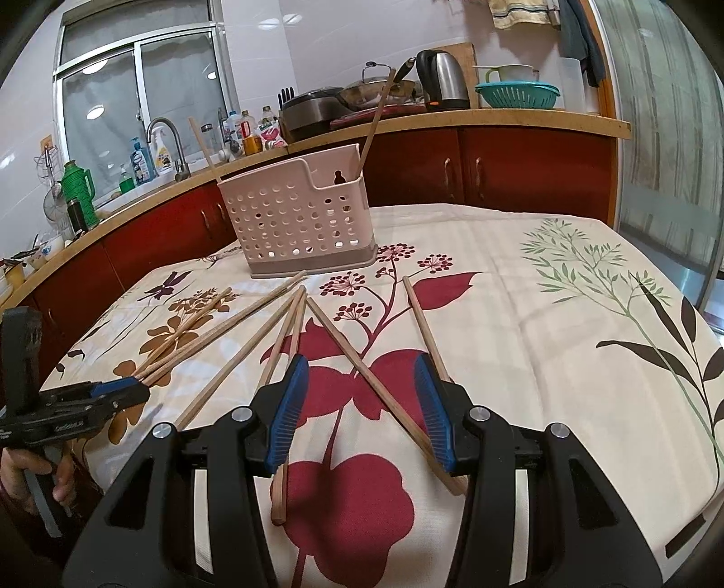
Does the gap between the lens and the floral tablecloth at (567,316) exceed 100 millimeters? Yes
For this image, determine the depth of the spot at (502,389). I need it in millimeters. About 160 millimeters
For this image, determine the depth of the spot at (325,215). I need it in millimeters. About 313 millimeters
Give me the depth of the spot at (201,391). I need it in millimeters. About 201 millimeters
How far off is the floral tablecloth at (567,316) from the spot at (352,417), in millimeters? About 198 millimeters
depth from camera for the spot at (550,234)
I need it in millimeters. About 330 millimeters
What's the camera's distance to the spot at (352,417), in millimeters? About 169 millimeters
